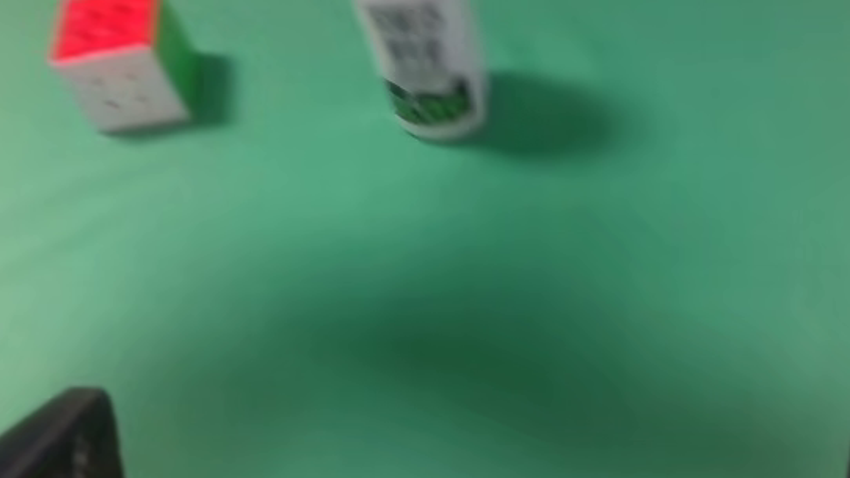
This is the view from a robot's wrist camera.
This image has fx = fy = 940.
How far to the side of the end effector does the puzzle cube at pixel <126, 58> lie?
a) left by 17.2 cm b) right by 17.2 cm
a

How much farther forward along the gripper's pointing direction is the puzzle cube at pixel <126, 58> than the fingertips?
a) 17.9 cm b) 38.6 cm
b

